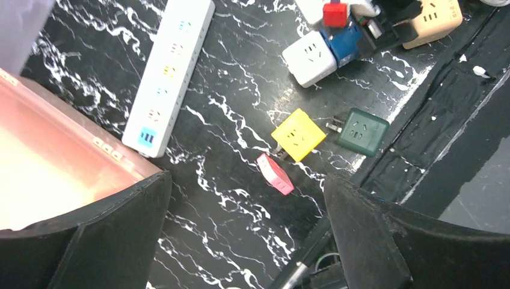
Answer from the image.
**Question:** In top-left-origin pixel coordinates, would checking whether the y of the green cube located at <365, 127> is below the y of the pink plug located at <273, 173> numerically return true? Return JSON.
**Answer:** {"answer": "yes"}

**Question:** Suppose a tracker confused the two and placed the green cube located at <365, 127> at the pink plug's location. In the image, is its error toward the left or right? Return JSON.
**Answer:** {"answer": "left"}

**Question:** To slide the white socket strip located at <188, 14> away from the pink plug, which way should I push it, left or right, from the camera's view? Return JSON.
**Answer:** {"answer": "left"}

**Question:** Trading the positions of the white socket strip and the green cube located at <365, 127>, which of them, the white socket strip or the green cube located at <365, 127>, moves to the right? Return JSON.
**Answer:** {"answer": "the white socket strip"}

